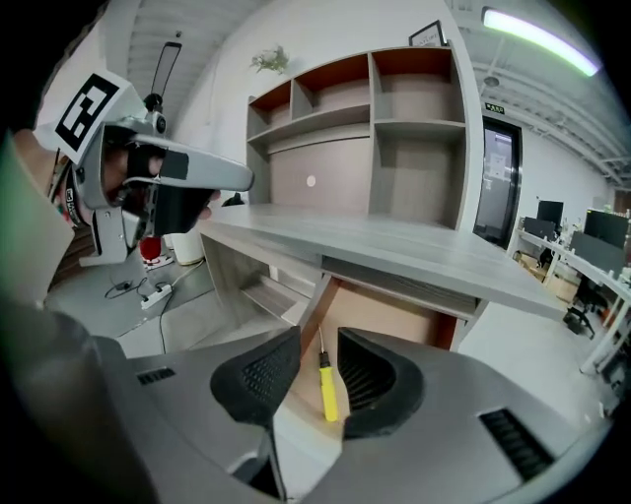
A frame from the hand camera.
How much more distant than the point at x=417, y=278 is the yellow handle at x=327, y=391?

Looks like 5.3 cm.

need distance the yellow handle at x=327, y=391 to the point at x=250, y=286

The distance is about 74.3 cm.

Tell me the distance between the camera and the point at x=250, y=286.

The depth is 79.0 cm.

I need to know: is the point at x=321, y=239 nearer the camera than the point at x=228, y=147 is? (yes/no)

Yes

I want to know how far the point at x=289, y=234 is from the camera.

Roughly 18.1 cm from the viewpoint.

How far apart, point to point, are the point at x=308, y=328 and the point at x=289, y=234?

12.9 cm

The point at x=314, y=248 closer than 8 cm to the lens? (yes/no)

No

